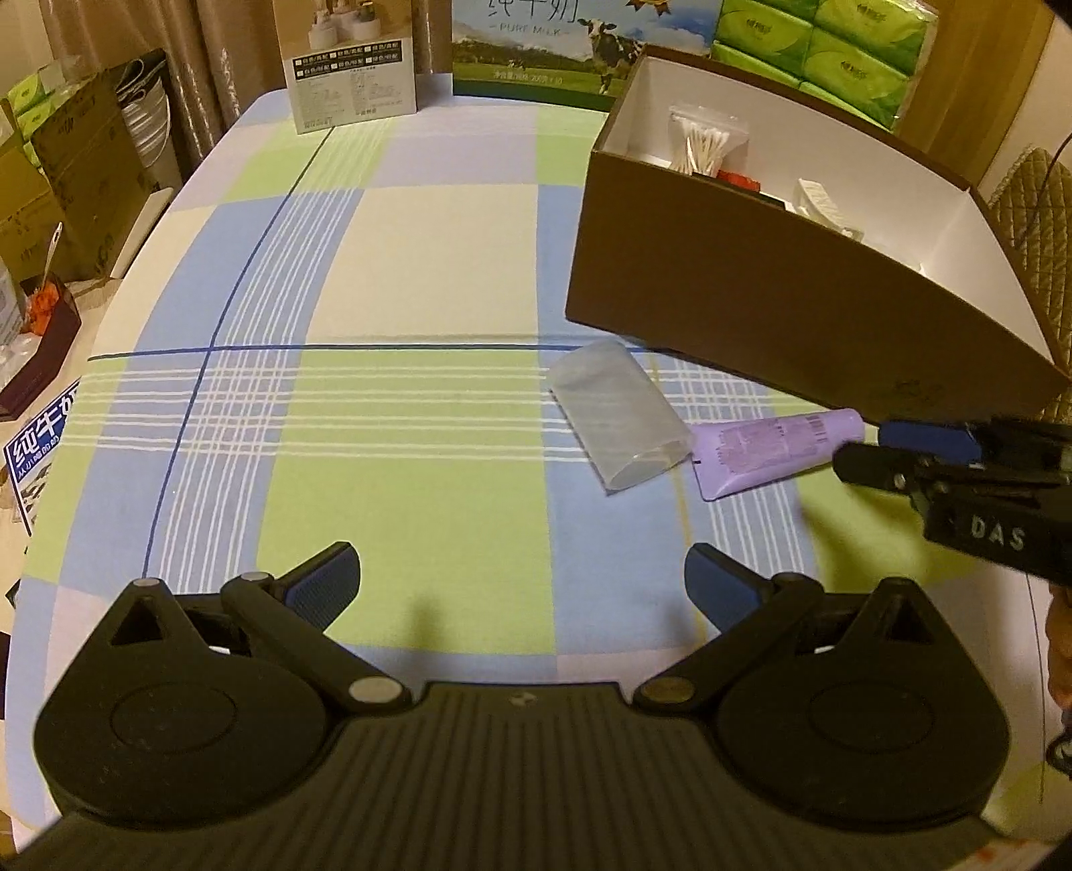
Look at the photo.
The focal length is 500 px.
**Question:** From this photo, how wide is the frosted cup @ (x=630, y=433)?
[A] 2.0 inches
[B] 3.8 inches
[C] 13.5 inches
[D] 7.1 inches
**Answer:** A

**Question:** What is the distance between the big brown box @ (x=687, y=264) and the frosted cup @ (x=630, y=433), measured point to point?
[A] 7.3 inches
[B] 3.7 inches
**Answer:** B

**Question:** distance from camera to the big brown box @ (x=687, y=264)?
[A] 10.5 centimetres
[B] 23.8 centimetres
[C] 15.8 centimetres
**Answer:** B

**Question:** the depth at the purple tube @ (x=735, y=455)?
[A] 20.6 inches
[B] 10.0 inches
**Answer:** B

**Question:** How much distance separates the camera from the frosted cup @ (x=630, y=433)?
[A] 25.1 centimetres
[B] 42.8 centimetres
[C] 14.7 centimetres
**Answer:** A

